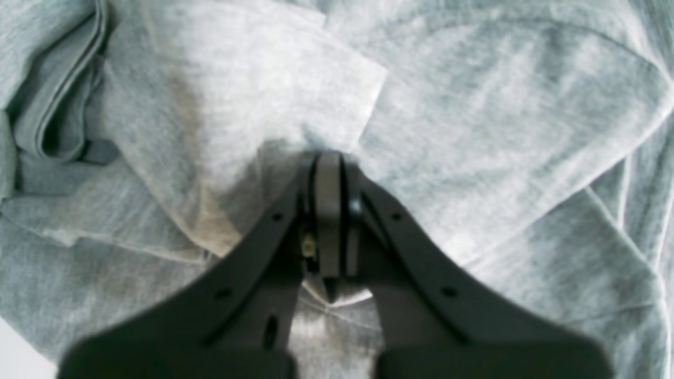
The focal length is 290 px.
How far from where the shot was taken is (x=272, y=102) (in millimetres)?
115

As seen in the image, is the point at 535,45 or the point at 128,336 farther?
the point at 535,45

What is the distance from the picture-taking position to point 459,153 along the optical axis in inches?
4.71

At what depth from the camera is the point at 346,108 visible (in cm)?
11.9

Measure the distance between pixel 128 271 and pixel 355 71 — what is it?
0.446ft

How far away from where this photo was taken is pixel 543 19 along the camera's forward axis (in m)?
0.110

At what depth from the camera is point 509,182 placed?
11.9 centimetres

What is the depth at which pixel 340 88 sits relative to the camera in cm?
11.8

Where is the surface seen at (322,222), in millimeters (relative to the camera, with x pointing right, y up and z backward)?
(-5, -10, -88)

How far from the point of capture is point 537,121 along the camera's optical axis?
0.118m

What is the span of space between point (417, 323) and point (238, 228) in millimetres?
75

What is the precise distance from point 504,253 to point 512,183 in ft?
0.104

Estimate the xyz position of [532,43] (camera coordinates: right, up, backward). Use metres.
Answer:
(0.077, 0.057, -0.112)

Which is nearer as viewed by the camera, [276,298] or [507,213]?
[276,298]

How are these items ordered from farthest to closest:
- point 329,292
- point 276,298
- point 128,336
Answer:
point 329,292, point 276,298, point 128,336

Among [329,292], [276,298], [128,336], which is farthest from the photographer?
[329,292]

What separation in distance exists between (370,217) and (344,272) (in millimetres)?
23

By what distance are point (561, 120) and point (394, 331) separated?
0.358 ft

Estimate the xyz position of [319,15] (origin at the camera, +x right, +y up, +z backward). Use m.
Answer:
(-0.007, 0.069, -0.113)

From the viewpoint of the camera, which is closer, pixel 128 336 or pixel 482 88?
pixel 128 336

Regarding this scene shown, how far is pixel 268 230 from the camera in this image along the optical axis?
8.0 cm

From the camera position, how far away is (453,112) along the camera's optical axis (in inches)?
4.65

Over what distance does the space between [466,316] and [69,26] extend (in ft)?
0.633
